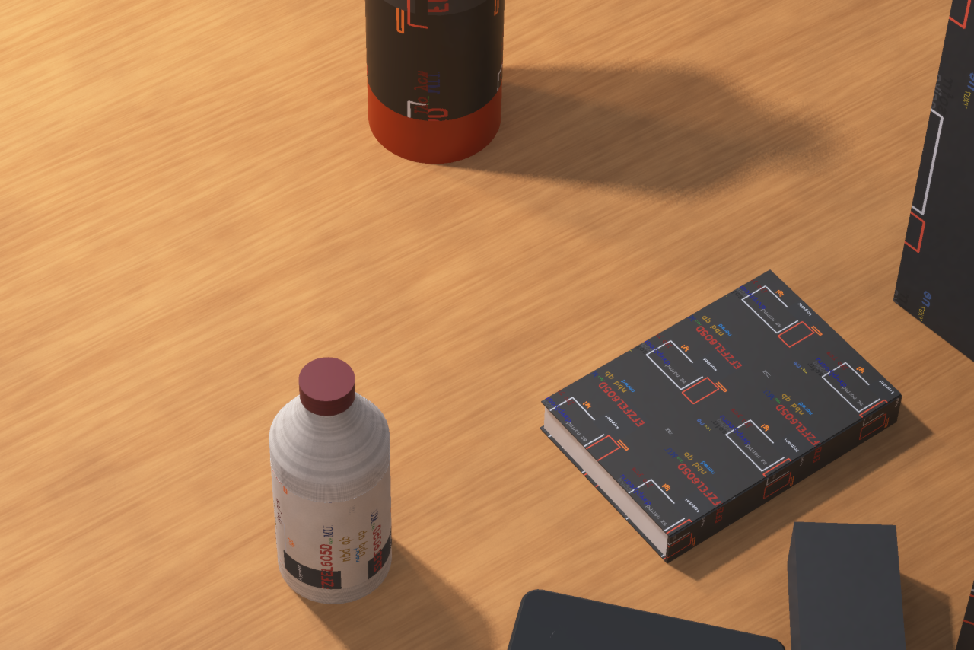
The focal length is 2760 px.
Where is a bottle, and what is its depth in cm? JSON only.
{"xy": [331, 487], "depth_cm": 148.6}
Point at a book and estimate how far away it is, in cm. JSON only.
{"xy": [719, 414], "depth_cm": 163.1}
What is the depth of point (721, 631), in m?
1.55
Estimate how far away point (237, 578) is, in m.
1.58
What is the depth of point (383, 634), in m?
1.56
